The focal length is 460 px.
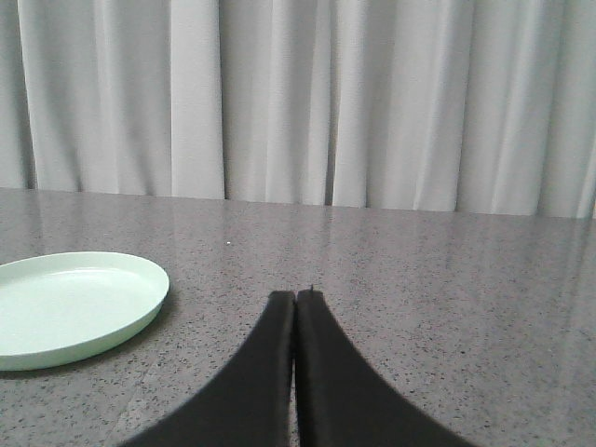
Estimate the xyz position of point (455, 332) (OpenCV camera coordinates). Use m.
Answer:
(0.138, 0.108, 0.403)

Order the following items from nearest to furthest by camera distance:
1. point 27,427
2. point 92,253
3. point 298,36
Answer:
point 27,427, point 92,253, point 298,36

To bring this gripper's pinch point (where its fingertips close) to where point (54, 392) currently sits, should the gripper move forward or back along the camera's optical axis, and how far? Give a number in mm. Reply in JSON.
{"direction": "forward", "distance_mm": 191}

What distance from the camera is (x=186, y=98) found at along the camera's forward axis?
742 millimetres

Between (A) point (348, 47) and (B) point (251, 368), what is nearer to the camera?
(B) point (251, 368)

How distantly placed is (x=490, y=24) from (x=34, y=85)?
731mm

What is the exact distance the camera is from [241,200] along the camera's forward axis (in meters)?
0.787

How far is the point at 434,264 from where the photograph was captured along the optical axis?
1.798 ft

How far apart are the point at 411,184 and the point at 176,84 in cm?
42.7

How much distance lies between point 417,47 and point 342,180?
246 mm

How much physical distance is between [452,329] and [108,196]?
59.6 cm

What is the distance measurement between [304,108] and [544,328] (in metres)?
0.500

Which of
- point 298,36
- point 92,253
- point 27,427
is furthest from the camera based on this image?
point 298,36

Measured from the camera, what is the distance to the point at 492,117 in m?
0.764

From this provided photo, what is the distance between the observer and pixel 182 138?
762mm

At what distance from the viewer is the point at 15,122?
781 millimetres

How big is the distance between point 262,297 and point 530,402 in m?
0.236

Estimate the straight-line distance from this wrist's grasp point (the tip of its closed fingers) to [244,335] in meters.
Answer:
0.275

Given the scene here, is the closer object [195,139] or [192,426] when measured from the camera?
[192,426]

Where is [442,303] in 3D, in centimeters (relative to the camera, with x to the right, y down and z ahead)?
(14.3, 9.2, 45.5)

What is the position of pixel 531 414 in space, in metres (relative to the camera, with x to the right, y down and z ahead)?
(0.155, 0.136, 0.307)

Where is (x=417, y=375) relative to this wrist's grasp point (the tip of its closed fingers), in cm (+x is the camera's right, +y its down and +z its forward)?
(8.9, 9.3, 22.3)

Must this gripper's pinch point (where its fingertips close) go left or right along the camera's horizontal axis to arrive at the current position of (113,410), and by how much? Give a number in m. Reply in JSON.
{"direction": "left", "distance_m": 0.117}

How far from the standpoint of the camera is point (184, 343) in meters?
0.368

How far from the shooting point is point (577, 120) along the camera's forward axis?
2.480ft

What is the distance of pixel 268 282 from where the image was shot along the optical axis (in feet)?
1.567
